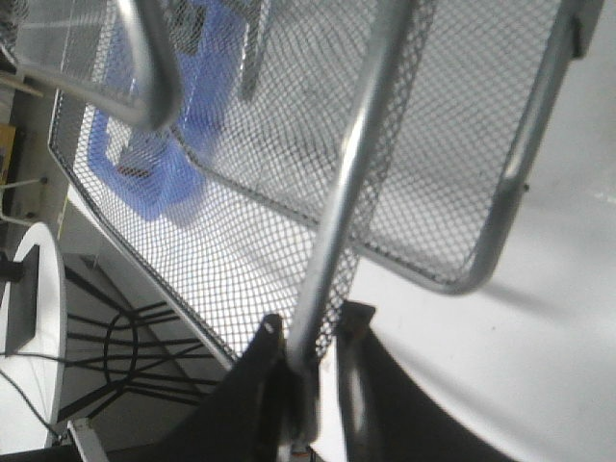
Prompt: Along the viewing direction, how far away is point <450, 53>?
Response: roughly 22.4 cm

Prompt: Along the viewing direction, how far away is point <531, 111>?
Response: roughly 12.4 cm

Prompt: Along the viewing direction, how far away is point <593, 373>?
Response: roughly 16.6 cm

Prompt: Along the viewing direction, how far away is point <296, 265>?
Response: roughly 26.0 cm

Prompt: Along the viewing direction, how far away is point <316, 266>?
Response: roughly 8.6 cm

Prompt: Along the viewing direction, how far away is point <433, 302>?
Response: roughly 21.7 cm

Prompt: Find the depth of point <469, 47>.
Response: roughly 21.7 cm

